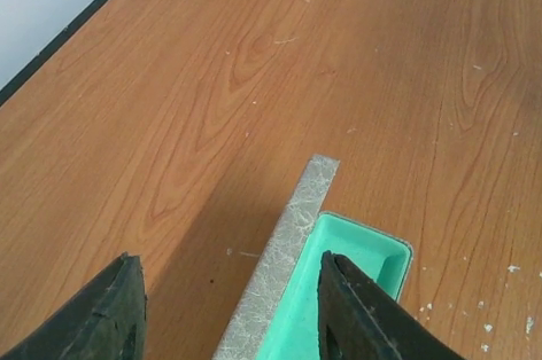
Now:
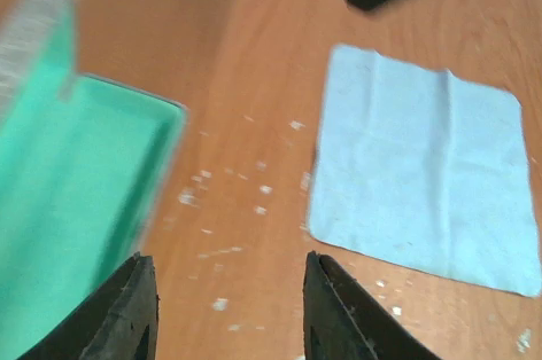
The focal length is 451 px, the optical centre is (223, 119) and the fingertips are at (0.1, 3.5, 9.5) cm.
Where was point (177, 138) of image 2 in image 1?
[404, 272]
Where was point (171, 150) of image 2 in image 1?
[399, 283]
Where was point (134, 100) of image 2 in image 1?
[366, 235]
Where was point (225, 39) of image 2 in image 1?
[436, 184]
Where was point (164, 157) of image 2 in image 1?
[393, 288]
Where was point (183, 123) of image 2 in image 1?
[409, 259]
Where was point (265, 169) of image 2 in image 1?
[486, 308]
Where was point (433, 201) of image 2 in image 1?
out of view
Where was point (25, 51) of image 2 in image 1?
[313, 203]
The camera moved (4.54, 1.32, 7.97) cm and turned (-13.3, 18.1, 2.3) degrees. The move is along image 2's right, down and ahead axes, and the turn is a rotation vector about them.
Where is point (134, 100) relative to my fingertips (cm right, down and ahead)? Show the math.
Match in image 1: (366, 235)
Lens distortion: small
Corrected for the turn = (366, 235) rotated by (13.3, -18.1, -2.3) degrees = (219, 122)
Shift in x = 219 - 134 = 85 px
Pixels from centre = 219 - 223 = -4 px
Depth = (focal length * move right - pixels from centre * move ahead) / shift = (451 * 4.54 - (-4) * 7.97) / 85 = (2047.54 - (-31.88)) / 85 = 2079.42 / 85 = 24.5 cm
Right of the camera = (x - centre x) * depth / focal length = (134 - 223) * 24.5 / 451 = -4.8 cm
Down from the camera = (y - centre y) * depth / focal length = (100 - 119) * 24.5 / 451 = -1.0 cm
From the fingertips = (right, down, depth) - fingertips = (-4.8, -1.0, 24.5) - (0.1, 3.5, 9.5) = (-4.9, -4.5, 15.0) cm
Would the fingertips close on that exact spot? no
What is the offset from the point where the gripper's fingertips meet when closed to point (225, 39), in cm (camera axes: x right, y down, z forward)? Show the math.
Match in image 1: (436, 184)
Lens distortion: small
Corrected for the turn = (436, 184) rotated by (13.3, -18.1, -2.3) degrees = (279, 72)
Shift in x = 279 - 225 = 54 px
Pixels from centre = 279 - 223 = 56 px
Depth = (focal length * move right - pixels from centre * move ahead) / shift = (451 * 4.54 - 56 * 7.97) / 54 = (2047.54 - 446.32) / 54 = 1601.22 / 54 = 29.7 cm
Right of the camera = (x - centre x) * depth / focal length = (225 - 223) * 29.7 / 451 = 0.1 cm
Down from the camera = (y - centre y) * depth / focal length = (39 - 119) * 29.7 / 451 = -5.3 cm
From the fingertips = (right, down, depth) - fingertips = (0.1, -5.3, 29.7) - (0.1, 3.5, 9.5) = (0.0, -8.8, 20.2) cm
Would the fingertips close on that exact spot? no
